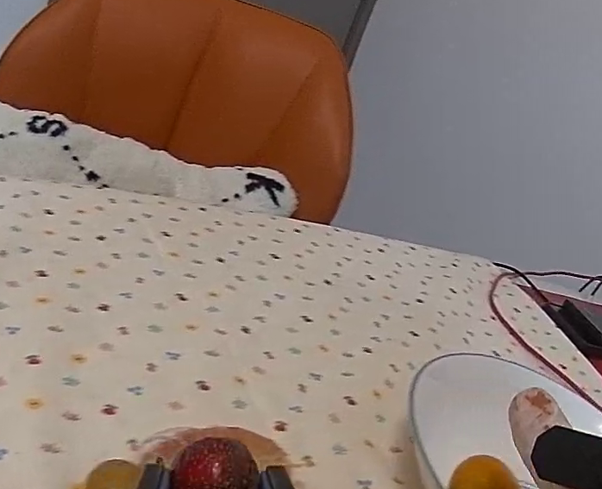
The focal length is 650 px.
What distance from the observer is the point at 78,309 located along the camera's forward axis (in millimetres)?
344

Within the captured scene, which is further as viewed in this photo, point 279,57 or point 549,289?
point 279,57

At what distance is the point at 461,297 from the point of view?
1.900ft

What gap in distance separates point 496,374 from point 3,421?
0.967 ft

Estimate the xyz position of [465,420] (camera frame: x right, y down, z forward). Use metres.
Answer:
(0.100, 0.102, 0.367)

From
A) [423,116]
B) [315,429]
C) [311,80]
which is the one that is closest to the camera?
[315,429]

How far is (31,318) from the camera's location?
31.9 centimetres

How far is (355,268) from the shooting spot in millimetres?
546

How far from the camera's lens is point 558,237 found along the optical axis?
1196 millimetres

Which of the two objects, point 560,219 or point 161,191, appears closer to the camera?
point 161,191

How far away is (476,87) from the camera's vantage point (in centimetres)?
143.7

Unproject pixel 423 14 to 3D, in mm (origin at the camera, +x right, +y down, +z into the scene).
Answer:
(337, -617, 1623)

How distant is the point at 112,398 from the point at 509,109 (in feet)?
4.098

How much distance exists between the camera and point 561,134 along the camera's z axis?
3.995 feet

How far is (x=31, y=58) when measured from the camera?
746mm

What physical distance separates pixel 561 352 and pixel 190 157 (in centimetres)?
53.1

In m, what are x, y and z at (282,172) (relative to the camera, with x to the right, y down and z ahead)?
(-0.022, -0.092, 0.811)

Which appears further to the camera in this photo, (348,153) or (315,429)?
(348,153)

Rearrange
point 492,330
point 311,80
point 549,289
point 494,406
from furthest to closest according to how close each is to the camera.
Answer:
point 311,80 > point 549,289 > point 492,330 > point 494,406

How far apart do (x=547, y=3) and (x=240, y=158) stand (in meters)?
0.869

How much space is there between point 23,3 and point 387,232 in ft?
3.599

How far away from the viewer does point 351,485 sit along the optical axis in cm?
30.1

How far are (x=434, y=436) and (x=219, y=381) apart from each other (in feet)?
0.397
